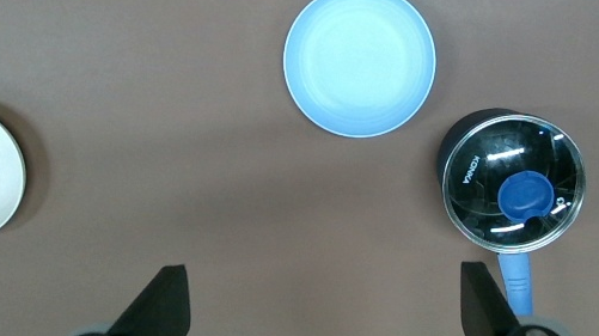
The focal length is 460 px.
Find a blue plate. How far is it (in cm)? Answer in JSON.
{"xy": [359, 60], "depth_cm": 62.6}
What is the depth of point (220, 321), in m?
0.685
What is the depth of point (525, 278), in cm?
58.7
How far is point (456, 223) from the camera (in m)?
0.568
